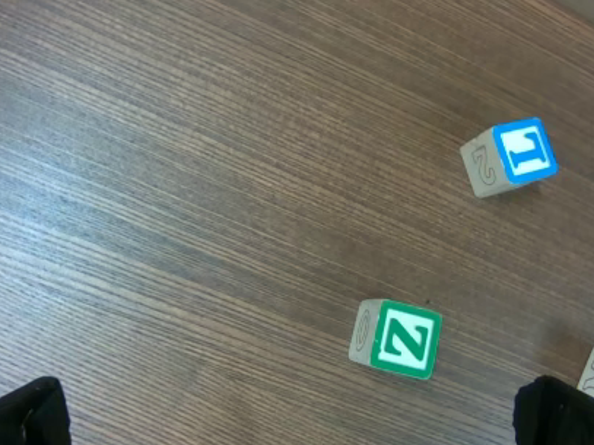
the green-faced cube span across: 3.8 centimetres.
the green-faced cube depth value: 20.8 centimetres.
